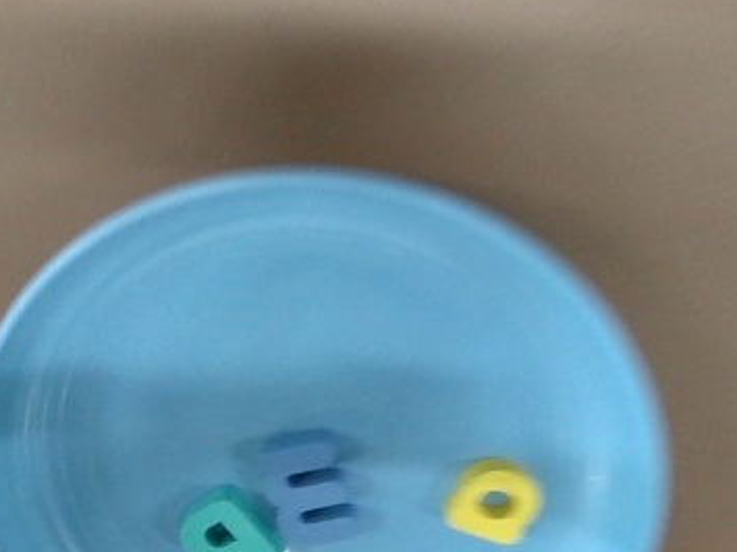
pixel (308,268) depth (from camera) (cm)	22
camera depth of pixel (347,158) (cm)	22
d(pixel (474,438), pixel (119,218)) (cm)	12
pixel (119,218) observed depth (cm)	20
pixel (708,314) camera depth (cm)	24
